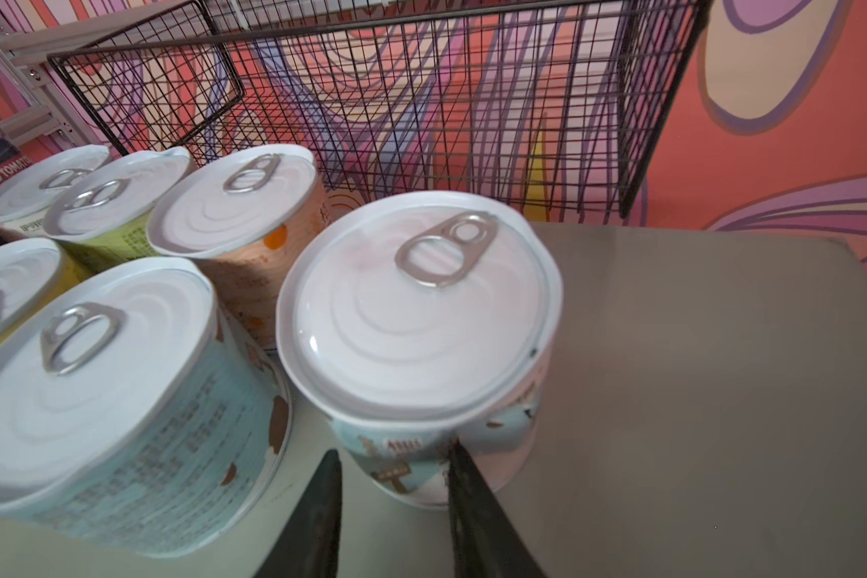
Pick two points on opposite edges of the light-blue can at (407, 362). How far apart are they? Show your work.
Real span ≈ 6.6 cm
Edges: (330, 423), (548, 252)
Apparent span = sqrt((548 - 330)^2 + (423 - 252)^2) = 277 px
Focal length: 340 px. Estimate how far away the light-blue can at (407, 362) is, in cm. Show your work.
Distance from the camera = focal length * real span / apparent span = 340 * 6.6 / 277 = 8.1 cm
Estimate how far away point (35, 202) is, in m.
0.198
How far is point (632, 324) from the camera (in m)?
0.137
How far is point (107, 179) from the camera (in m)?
0.194
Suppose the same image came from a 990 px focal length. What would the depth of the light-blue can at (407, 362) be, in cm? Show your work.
Distance from the camera = focal length * real span / apparent span = 990 * 6.6 / 277 = 23.6 cm
